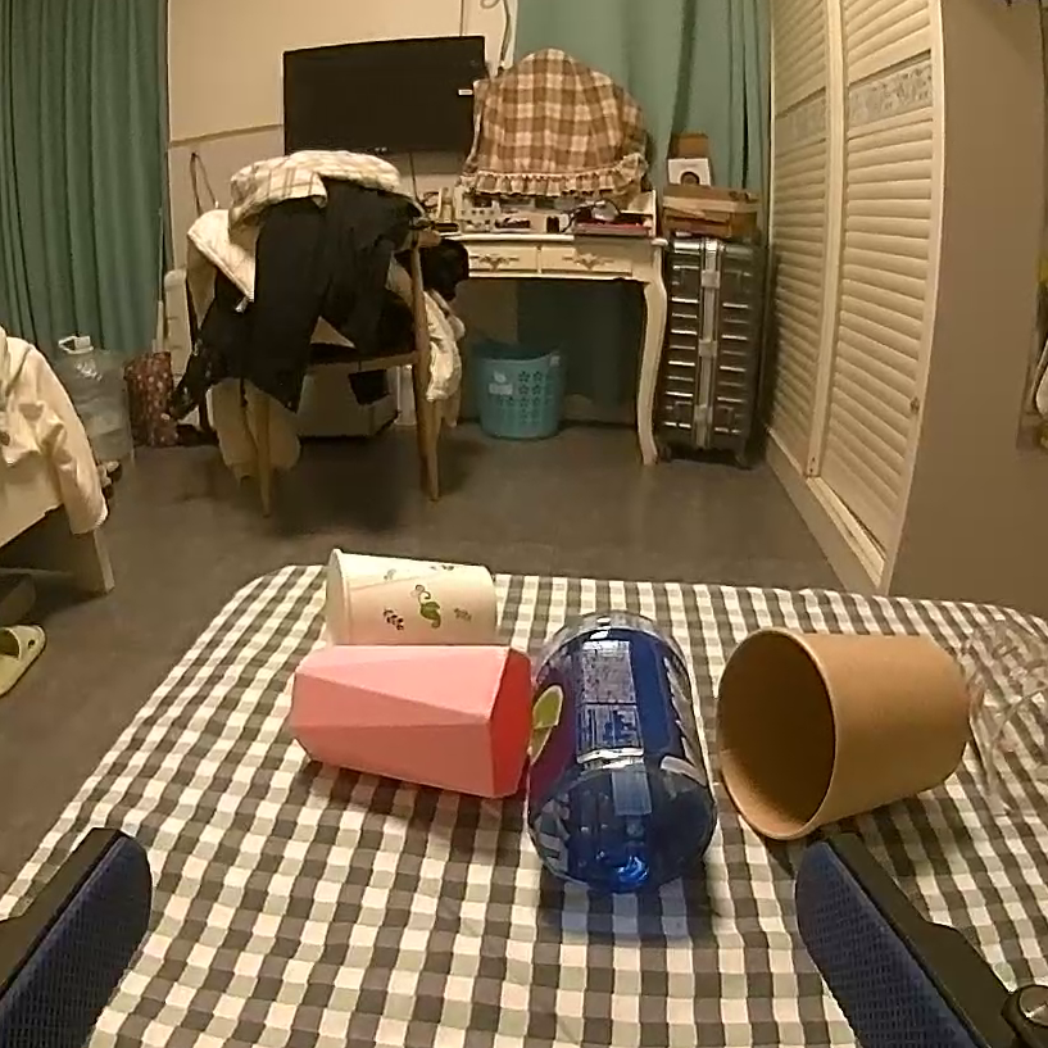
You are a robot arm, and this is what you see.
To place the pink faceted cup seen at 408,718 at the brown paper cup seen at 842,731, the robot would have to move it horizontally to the right in the image.
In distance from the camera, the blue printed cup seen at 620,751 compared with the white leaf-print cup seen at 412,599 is closer.
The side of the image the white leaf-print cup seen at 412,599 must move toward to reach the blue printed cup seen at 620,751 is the right.
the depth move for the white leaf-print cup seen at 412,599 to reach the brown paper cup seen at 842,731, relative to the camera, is closer
